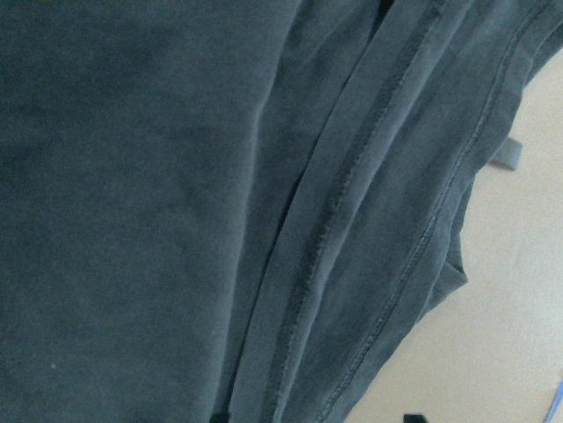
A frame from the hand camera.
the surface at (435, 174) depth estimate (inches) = 8.3
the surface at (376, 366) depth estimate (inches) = 8.5
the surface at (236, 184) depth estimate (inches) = 6.7
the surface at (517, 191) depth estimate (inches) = 9.8
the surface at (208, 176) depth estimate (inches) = 6.5
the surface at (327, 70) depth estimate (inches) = 7.3
